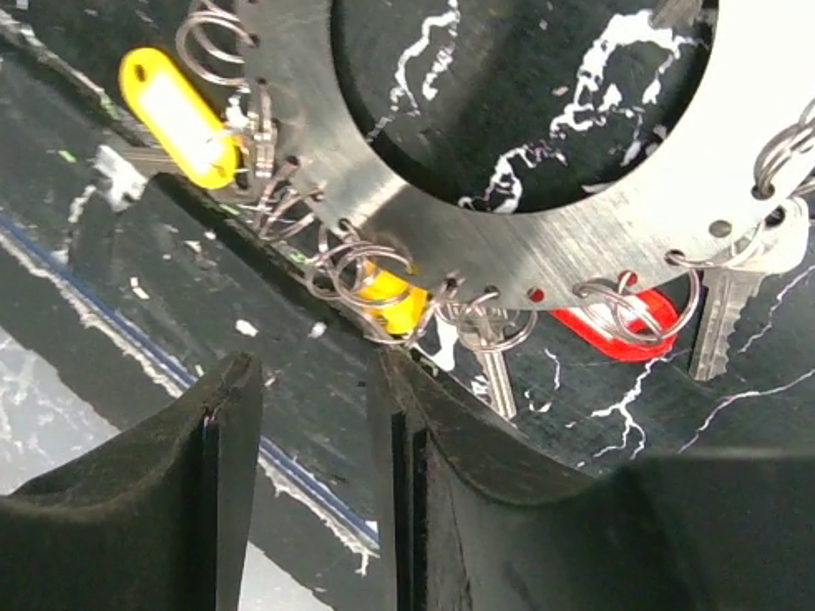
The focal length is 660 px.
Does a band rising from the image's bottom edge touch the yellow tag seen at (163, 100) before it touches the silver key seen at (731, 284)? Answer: no
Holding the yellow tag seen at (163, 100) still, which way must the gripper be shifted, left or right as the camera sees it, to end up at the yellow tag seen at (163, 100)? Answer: left
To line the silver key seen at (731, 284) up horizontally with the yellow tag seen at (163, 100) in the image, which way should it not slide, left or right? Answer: right
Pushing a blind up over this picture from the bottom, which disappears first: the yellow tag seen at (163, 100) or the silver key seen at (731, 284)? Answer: the silver key
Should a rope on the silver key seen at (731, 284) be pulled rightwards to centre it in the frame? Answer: no
